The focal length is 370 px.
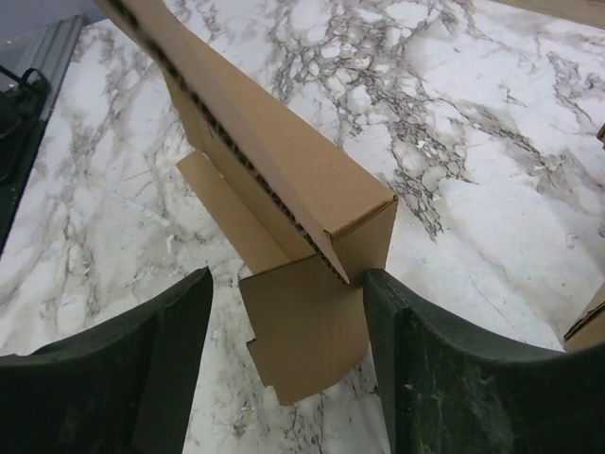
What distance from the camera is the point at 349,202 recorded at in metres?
0.12

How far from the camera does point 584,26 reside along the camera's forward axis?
0.34m

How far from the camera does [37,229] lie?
357 millimetres

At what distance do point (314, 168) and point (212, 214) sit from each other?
190 mm

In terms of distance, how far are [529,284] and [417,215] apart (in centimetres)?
8.4

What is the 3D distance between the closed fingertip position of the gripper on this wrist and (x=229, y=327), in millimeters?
125

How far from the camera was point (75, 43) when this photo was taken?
575mm

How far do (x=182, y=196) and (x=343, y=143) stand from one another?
0.15 meters

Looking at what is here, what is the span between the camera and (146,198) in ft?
1.13

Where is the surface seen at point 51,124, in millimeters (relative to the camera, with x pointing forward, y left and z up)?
(460, 316, 130)

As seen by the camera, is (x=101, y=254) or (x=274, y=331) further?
(x=101, y=254)

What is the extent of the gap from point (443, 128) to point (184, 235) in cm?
23.3

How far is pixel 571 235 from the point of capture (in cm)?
23.6

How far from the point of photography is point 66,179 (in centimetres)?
39.0

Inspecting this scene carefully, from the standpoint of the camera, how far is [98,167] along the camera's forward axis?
1.271ft

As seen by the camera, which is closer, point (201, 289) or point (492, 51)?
point (201, 289)

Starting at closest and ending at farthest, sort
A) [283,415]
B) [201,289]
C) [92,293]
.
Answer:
[201,289]
[283,415]
[92,293]

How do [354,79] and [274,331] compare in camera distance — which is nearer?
[274,331]

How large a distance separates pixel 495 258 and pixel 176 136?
0.32 meters

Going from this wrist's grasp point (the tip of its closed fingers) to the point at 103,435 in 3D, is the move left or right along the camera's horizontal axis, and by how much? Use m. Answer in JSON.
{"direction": "left", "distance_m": 0.031}

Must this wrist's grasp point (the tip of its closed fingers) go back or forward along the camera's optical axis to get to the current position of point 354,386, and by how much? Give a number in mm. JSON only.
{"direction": "forward", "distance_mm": 68}

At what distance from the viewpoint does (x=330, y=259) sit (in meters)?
0.12

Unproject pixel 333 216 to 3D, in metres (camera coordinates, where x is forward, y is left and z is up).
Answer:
(0.120, -0.009, 0.004)

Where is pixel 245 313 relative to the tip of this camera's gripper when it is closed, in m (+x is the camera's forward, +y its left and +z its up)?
(0.109, 0.034, -0.040)

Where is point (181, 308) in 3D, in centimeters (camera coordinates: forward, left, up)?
(11.1, 3.6, -2.4)

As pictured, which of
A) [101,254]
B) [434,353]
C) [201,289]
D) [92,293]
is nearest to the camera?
[434,353]

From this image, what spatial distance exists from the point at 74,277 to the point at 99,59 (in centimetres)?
37.1
